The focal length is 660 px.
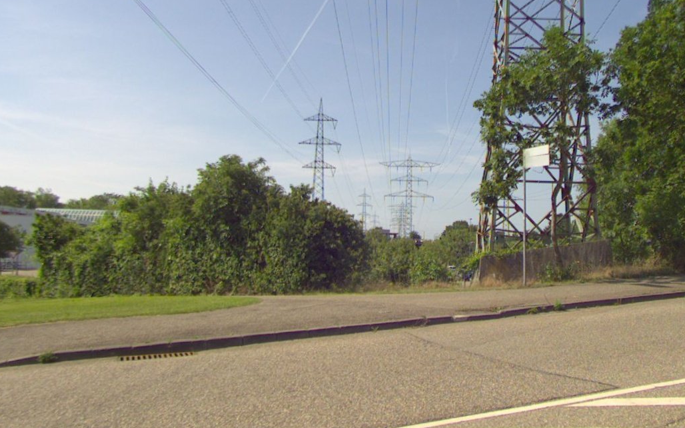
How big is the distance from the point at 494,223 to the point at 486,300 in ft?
25.6

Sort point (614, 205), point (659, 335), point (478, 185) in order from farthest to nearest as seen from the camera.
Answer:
point (614, 205)
point (478, 185)
point (659, 335)

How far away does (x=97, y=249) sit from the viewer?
29.0m

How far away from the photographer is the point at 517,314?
37.4 feet

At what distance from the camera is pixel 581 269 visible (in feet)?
63.3

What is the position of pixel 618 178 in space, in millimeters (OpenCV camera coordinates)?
(11602, -1429, 27353)

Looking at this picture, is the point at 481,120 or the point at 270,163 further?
the point at 270,163

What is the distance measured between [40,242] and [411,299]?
25018mm

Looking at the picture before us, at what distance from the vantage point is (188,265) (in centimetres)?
2394

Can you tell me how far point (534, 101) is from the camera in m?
18.3

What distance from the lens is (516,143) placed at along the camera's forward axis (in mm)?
16784

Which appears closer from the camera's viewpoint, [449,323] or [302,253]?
[449,323]

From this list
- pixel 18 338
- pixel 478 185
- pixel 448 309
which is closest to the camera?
pixel 18 338

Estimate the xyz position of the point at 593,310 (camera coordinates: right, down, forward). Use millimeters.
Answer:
(4420, 1629, 11485)

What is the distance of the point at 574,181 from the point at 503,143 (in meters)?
4.07

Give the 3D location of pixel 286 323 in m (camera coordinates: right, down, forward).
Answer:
(-0.86, 1.64, 10.37)

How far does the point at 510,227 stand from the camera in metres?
19.9

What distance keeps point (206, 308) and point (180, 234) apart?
11.3 metres

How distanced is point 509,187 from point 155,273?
14.6 meters

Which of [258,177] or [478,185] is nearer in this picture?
[478,185]

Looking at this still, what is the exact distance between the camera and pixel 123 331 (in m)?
10.3

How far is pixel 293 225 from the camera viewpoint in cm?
2019

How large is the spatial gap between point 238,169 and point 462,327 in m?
13.4
